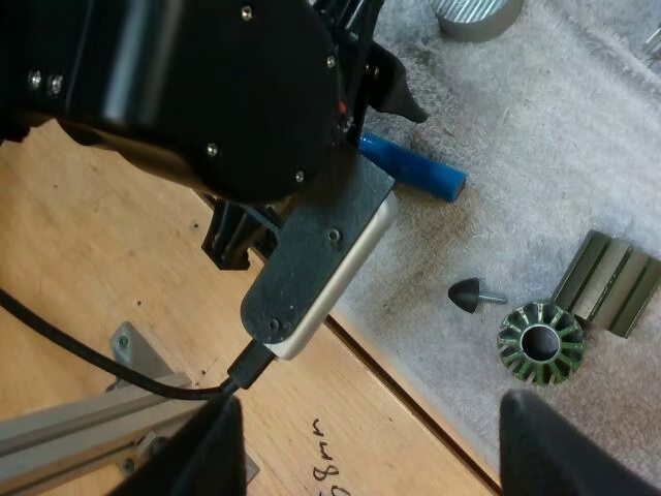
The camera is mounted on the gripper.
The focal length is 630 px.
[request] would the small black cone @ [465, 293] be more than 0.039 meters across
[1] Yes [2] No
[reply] 2
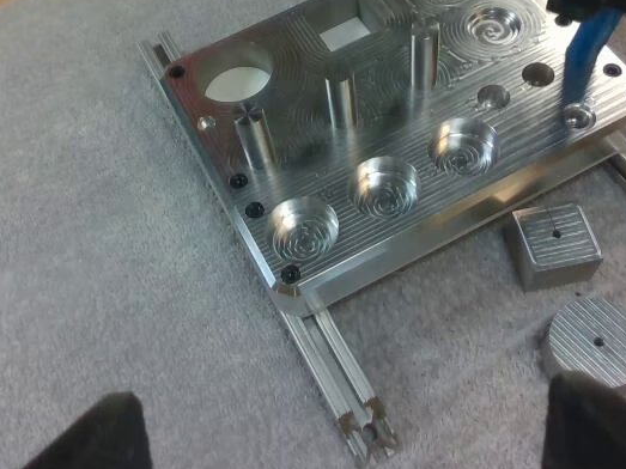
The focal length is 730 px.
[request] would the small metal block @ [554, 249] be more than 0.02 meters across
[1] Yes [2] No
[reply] 1
